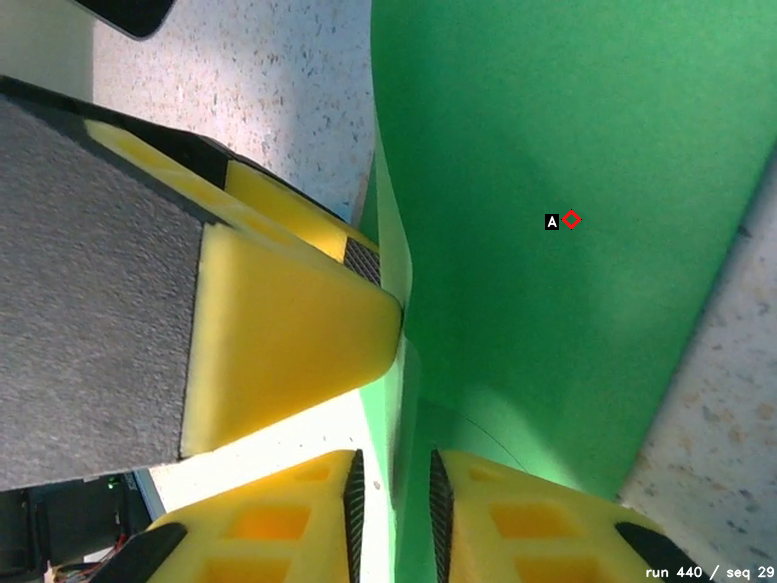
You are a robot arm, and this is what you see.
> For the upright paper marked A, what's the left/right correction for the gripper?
With respect to the gripper tips, the lateral displacement of the upright paper marked A is 3.5 cm right.
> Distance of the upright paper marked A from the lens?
The distance from the camera to the upright paper marked A is 9.5 cm.
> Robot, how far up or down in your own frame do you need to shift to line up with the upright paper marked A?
On the wrist cam picture, the upright paper marked A is away from where the fingers aim, vertically, by 4.4 cm up.
